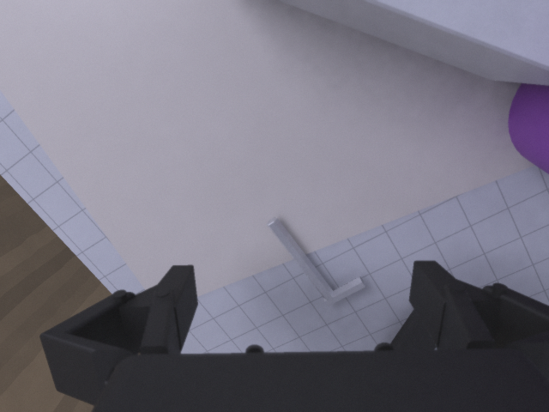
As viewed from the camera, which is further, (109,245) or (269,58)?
(109,245)

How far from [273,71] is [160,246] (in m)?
0.111

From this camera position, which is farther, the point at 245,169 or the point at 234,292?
the point at 234,292

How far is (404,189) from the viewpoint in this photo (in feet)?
0.575

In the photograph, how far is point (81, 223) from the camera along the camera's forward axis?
195 millimetres

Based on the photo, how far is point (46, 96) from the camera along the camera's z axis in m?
0.169

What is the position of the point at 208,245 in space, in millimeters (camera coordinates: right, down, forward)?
(-36, 22, 194)

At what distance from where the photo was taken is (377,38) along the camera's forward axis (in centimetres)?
15.0

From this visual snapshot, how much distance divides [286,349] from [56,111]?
0.184 meters

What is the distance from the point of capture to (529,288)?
0.193 m

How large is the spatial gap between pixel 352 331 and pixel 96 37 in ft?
0.671

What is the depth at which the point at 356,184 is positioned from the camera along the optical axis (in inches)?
6.92

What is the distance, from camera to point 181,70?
0.161 meters

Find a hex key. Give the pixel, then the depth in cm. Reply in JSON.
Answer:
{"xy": [310, 269], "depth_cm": 18.9}

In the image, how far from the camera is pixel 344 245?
7.48 inches

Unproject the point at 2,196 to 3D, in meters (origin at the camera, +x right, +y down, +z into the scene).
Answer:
(-0.368, -0.013, 0.475)

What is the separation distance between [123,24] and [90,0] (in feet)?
0.052

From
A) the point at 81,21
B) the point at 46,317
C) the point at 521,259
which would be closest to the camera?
the point at 81,21
